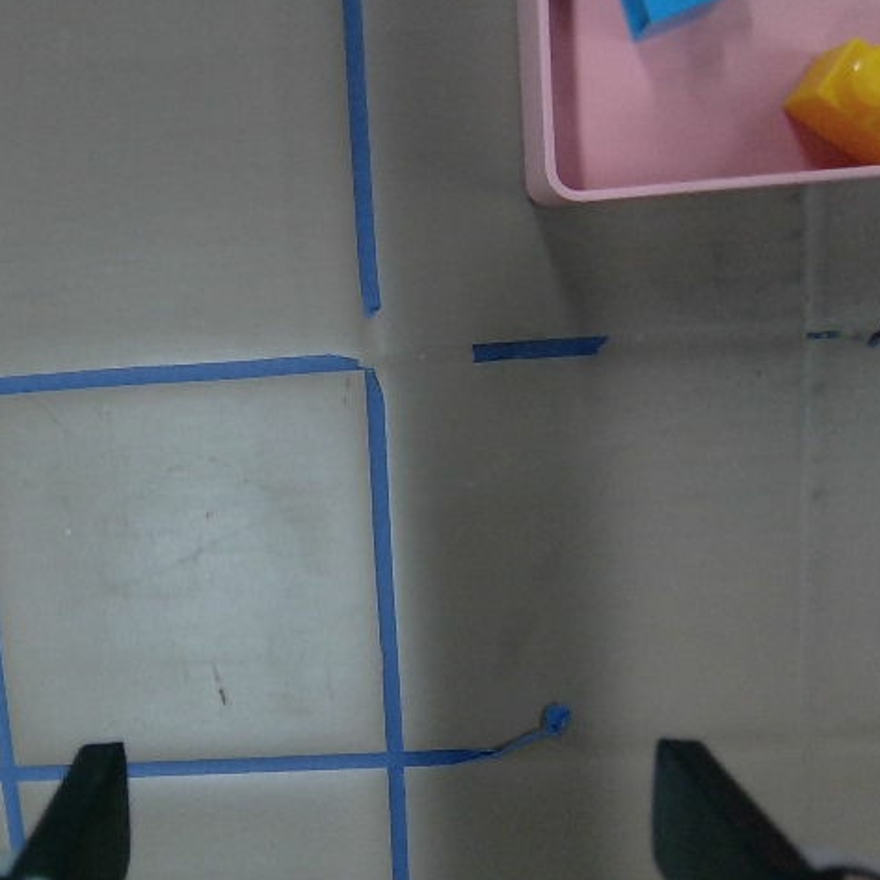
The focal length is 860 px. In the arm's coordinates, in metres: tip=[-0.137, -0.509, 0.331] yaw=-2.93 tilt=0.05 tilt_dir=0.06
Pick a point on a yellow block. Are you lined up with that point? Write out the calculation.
Yellow block: at (854, 97)
Where the gripper would land: (382, 478)
Offset right in the image ≈ 0.228 m
Offset up in the image ≈ 0.189 m
Image right, in the arm's axes = (cos(yaw), sin(yaw)) = (cos(-2.93), sin(-2.93)) = (-0.978, -0.210)
Image up, in the arm's axes = (-sin(yaw), cos(yaw)) = (0.210, -0.978)
Move = offset right × image right + offset up × image up = 0.228 × (-0.978, -0.210) + 0.189 × (0.210, -0.978) = (-0.183, -0.233) m
Target = tip + move = (-0.137, -0.509) + (-0.183, -0.233) = (-0.320, -0.742) m
Length of the move = √((-0.183)² + (-0.233)²) = 0.296 m
Lined up (within 0.02 m)? 0.296 ≥ 0.02, so no
